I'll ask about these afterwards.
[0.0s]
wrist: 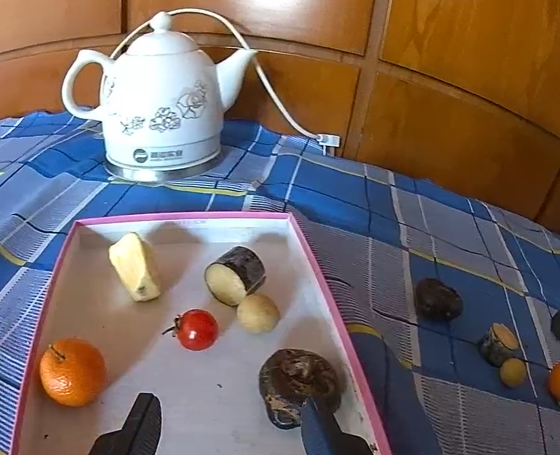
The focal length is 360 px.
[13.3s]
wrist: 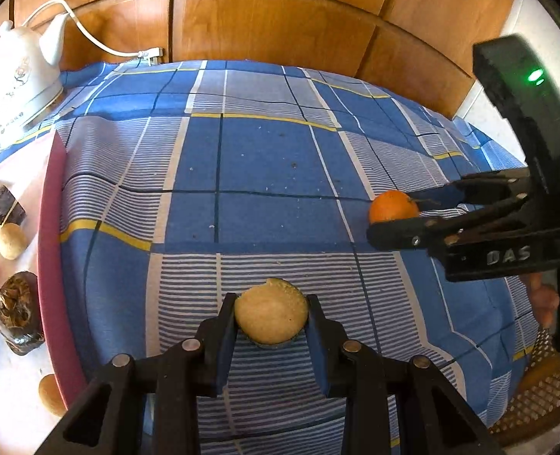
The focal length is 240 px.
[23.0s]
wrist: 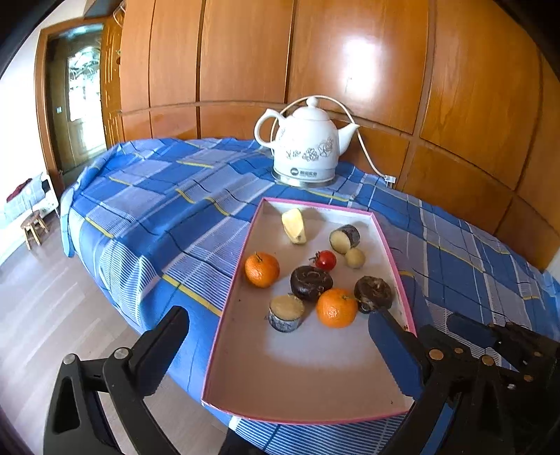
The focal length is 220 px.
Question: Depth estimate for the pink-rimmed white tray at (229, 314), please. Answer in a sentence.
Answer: The z-distance from the camera to the pink-rimmed white tray at (229, 314) is 19.7 centimeters.

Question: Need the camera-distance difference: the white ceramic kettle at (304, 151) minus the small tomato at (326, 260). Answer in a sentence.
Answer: The front-to-back separation from the small tomato at (326, 260) back to the white ceramic kettle at (304, 151) is 15.1 centimeters.

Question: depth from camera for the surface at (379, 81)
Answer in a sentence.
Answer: The z-distance from the camera to the surface at (379, 81) is 39.4 centimeters.

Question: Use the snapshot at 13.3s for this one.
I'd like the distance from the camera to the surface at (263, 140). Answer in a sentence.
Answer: The range from the camera to the surface at (263, 140) is 21.3 centimeters.

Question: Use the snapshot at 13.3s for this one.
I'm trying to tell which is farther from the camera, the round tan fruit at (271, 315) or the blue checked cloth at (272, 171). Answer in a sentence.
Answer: Comparing the blue checked cloth at (272, 171) and the round tan fruit at (271, 315), the more distant object is the blue checked cloth.

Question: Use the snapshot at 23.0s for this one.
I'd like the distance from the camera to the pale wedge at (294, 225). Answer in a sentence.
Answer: The camera is separated from the pale wedge at (294, 225) by 29.2 centimeters.

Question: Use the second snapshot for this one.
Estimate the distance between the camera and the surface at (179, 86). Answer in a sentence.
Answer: Seen from the camera, the surface at (179, 86) lies at a depth of 24.8 centimeters.

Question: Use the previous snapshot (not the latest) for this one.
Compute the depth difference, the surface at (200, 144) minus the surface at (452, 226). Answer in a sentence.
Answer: Along the viewing axis, the surface at (200, 144) lies beyond the surface at (452, 226) by 10.2 centimeters.

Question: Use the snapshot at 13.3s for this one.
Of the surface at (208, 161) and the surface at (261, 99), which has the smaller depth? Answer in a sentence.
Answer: Measured from the camera, the closer of the surface at (208, 161) and the surface at (261, 99) is the surface at (208, 161).

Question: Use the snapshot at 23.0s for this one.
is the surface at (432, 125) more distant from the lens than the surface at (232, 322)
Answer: Yes

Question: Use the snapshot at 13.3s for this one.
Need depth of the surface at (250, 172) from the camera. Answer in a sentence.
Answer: The camera is separated from the surface at (250, 172) by 18.4 centimeters.

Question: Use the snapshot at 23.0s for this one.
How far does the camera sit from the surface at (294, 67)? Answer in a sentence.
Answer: From the lens, the surface at (294, 67) is about 46.7 centimeters away.

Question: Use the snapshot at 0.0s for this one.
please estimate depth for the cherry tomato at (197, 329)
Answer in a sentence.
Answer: Measured from the camera, the cherry tomato at (197, 329) is 20.6 centimeters away.

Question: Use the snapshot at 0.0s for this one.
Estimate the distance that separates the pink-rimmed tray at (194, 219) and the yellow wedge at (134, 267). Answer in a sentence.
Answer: As the crow flies, the pink-rimmed tray at (194, 219) to the yellow wedge at (134, 267) is 8.0 centimeters.

